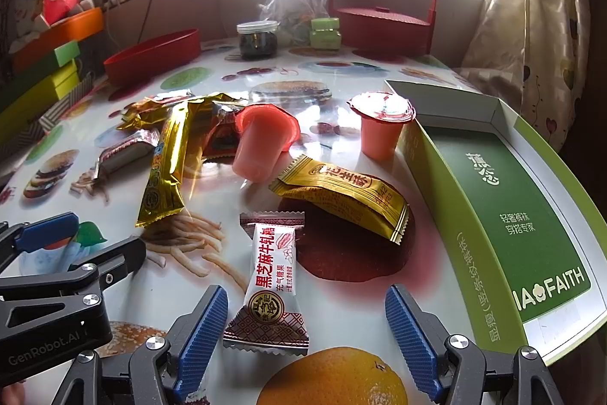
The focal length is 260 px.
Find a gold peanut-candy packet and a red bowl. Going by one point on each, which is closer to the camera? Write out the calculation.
Gold peanut-candy packet: pixel (364, 200), depth ≈ 13.8 cm
Red bowl: pixel (163, 53), depth ≈ 35.2 cm
Comparison: 13.8 < 35.2
Answer: gold peanut-candy packet
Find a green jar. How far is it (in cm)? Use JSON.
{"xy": [325, 36], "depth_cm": 37.5}
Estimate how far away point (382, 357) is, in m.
0.10
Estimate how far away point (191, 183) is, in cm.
17.8
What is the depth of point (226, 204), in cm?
16.4
